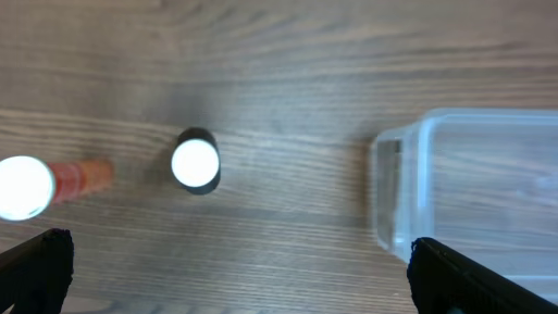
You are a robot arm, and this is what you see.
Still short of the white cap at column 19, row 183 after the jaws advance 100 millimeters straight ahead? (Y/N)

N

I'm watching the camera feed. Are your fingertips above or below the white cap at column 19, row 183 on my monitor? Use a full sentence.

In the camera image, the fingertips are below the white cap at column 19, row 183.

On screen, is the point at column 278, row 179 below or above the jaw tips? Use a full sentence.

The point at column 278, row 179 appears above the jaw tips in the photo.

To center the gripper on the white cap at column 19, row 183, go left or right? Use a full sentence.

With respect to the fingers, the white cap at column 19, row 183 is located on the left.

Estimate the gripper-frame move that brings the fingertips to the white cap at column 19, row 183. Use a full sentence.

Measured from the fingertips in the gripper's own frame, the white cap at column 19, row 183 lies 118 millimeters left, 39 millimeters down and 84 millimeters forward.

